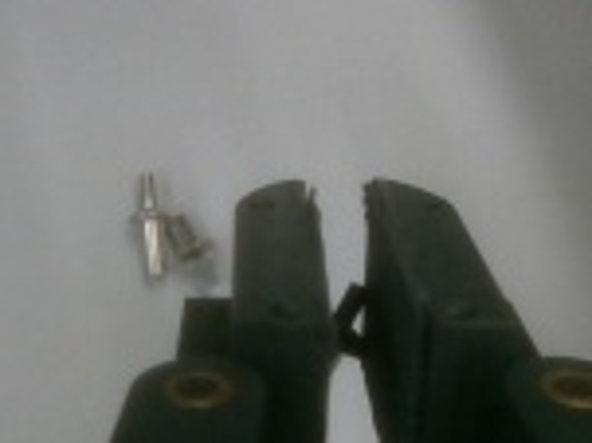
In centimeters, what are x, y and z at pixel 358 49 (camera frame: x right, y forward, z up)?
(1.4, 19.1, 3.9)

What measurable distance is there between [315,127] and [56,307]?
2.61 inches

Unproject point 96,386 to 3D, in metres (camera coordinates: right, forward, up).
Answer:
(-0.039, 0.166, -0.032)

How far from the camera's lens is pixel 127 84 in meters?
0.186

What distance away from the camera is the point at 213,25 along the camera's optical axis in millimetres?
192

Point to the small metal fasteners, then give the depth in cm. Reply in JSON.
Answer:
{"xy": [162, 237], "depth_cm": 17.5}

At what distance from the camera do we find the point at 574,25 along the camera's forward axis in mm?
196

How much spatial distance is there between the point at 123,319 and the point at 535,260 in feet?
0.278

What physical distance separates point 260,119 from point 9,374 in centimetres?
7.4

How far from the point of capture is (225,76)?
7.40 inches

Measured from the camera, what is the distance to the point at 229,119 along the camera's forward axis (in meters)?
0.185

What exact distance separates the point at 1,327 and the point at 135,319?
1.05 inches

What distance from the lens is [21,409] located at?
16.4 centimetres

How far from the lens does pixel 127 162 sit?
0.592 ft

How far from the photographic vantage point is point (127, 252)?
0.572 feet
